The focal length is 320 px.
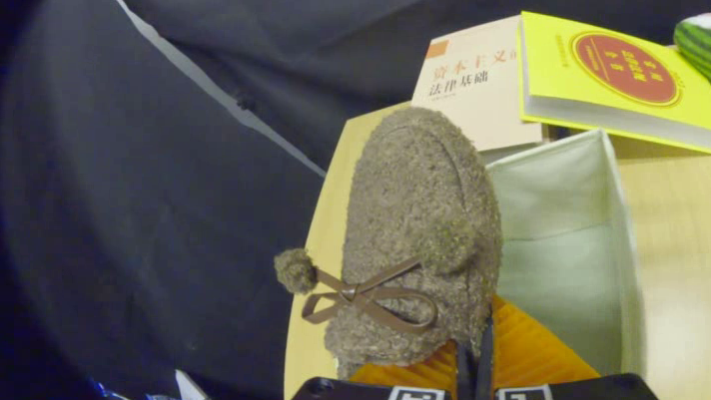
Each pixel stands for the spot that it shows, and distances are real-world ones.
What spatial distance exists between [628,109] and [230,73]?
0.85m

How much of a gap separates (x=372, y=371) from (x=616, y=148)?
389 millimetres

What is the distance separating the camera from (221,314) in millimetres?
738

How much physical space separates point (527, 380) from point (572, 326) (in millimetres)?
230

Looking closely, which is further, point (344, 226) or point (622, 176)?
point (344, 226)

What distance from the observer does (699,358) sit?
124mm

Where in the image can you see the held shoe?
(416, 235)

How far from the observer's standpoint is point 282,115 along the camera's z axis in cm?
84.2

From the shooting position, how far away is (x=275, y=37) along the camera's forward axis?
606mm

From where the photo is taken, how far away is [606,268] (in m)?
0.23

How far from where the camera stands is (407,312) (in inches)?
4.37

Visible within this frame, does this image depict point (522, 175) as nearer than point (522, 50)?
Yes

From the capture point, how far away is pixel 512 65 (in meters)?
0.30

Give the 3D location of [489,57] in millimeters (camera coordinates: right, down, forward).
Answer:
(155, -203, 334)

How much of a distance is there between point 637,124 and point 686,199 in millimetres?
124

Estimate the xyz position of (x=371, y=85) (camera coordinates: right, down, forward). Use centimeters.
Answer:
(2.4, -28.3, 66.4)

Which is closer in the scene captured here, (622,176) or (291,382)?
(622,176)

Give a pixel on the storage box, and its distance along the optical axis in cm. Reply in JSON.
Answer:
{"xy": [566, 245], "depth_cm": 26.9}

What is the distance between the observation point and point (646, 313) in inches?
7.55
